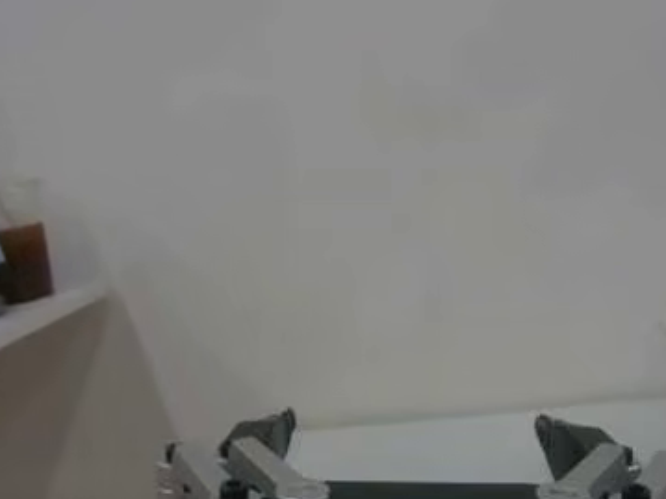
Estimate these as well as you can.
- camera depth of the spot at pixel (470, 405) (inches): 26.3
- more distant: the spot at pixel (221, 342) or the spot at pixel (590, 327): spot at pixel (221, 342)
- range to the spot at pixel (347, 390) (inches): 27.6
- est. distance the spot at pixel (590, 327) to the spot at pixel (470, 405) (inches): 6.2
- measured depth of the spot at pixel (564, 247) (inches): 24.5
- front-most of the spot at pixel (71, 483), the spot at pixel (423, 358): spot at pixel (423, 358)
- the spot at pixel (71, 483)–the spot at pixel (423, 358) distance (inches): 19.3
